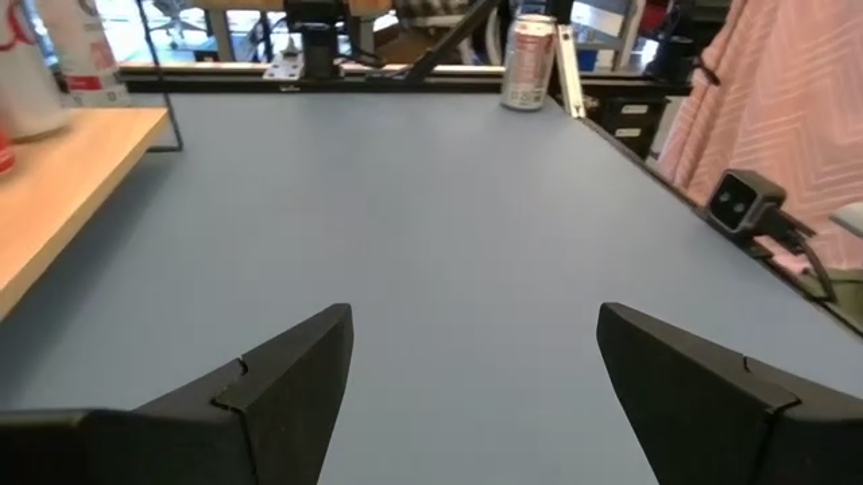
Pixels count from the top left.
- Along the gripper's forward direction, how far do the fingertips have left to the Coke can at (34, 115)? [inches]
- 10.9 inches
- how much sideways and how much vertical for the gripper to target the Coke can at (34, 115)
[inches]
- left: 13.5 inches and up: 1.4 inches
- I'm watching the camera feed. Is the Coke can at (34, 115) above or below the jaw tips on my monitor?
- above
